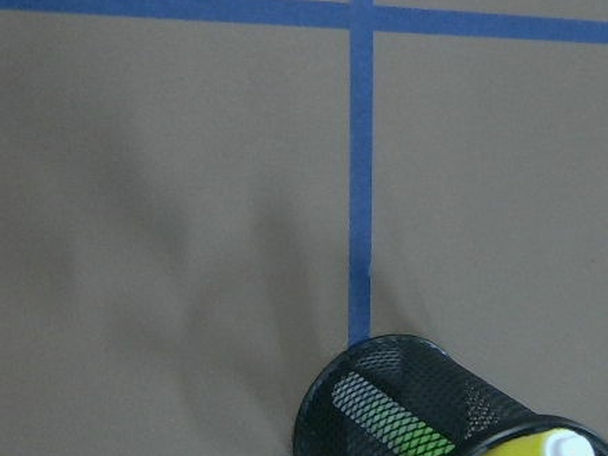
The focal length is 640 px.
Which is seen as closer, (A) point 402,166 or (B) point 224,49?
(B) point 224,49

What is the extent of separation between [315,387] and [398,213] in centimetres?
7.9

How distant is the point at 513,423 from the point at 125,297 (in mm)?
139

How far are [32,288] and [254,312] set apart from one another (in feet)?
0.258

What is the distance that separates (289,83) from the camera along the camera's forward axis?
244 millimetres

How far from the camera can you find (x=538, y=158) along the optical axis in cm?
28.3

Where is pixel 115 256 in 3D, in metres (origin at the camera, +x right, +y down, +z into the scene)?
(-0.066, 0.010, 0.234)

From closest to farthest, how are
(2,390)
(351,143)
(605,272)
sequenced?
(2,390) → (351,143) → (605,272)

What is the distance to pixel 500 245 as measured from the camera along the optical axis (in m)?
0.284

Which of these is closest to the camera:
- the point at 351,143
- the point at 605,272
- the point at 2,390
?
the point at 2,390

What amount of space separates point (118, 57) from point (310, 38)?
2.76 inches

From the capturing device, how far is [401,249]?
0.881ft

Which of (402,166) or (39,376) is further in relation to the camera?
(402,166)

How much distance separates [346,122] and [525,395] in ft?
0.520

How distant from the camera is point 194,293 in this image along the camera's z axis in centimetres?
24.4

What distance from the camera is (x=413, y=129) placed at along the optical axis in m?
0.262

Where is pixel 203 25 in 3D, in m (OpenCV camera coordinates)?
(-0.036, -0.072, 0.231)

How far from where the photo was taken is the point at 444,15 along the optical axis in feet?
0.850

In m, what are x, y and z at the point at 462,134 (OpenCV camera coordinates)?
(0.068, -0.040, 0.270)

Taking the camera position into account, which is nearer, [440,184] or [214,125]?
[214,125]

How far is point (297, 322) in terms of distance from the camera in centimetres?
25.9

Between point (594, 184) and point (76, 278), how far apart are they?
0.754 ft

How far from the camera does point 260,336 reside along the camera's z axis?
255 millimetres
